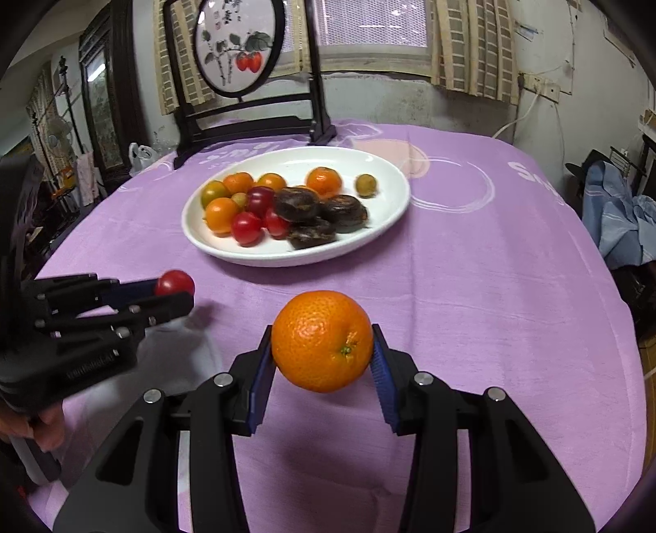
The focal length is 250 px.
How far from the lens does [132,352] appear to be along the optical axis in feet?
0.264

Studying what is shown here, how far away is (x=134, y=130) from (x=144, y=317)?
167.6 cm

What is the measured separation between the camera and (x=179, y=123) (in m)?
0.454

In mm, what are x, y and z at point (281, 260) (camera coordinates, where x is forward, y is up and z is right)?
(185, 5, -32)

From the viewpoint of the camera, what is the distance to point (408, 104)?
826mm

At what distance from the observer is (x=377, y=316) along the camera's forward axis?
178 mm

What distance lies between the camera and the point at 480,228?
0.227m

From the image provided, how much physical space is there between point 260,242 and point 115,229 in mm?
296

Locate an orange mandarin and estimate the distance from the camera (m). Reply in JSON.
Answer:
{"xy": [322, 340], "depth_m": 0.091}

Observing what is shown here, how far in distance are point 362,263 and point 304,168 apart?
0.196 metres

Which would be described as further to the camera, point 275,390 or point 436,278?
point 436,278

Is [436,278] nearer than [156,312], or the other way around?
[156,312]

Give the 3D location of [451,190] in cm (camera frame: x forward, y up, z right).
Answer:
(27.9, 9.8, 15.9)

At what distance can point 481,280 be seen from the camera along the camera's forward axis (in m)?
0.183

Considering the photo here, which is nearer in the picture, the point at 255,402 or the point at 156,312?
the point at 255,402

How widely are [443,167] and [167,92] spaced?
120.8cm

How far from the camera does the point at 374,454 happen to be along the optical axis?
11.0 centimetres

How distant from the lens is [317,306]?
9.8cm
